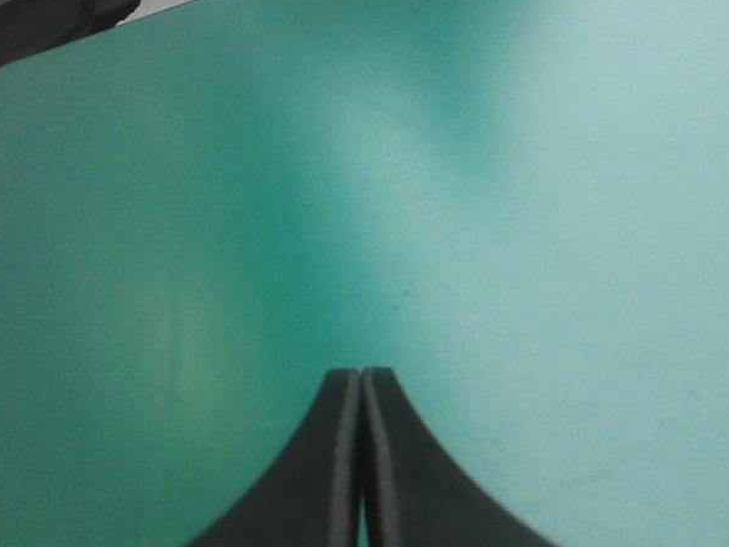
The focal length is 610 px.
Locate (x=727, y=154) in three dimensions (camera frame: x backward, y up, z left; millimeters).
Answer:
(-425, 82, -249)

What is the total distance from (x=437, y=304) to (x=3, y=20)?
1.362m

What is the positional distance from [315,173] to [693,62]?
305 mm

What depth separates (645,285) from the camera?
0.389m

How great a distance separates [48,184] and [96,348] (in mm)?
192

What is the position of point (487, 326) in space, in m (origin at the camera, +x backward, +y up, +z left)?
(-0.395, -0.034, -0.079)

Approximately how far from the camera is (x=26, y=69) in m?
0.652

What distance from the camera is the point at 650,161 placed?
43.5 cm

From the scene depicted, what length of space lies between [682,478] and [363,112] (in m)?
0.351

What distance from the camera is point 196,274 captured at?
0.464m

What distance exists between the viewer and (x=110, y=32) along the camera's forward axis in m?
0.655

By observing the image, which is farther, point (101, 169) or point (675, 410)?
point (101, 169)

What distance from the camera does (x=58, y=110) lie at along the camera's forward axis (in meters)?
0.603

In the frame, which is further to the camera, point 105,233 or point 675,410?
point 105,233

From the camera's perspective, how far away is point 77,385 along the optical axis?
434 millimetres

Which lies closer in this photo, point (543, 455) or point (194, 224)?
point (543, 455)

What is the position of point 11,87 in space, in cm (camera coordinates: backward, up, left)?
(-64.1, 19.8, 37.3)

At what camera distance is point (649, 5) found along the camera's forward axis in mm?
513

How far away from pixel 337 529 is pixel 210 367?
0.368m

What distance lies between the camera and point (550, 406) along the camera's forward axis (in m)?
0.362

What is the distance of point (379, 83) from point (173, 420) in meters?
0.324
